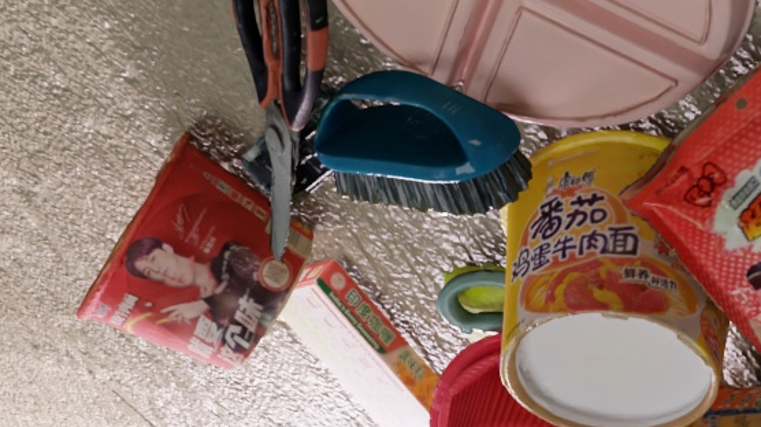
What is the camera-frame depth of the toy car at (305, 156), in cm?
76.3
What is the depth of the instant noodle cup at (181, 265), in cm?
82.4
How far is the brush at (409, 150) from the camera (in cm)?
66.4
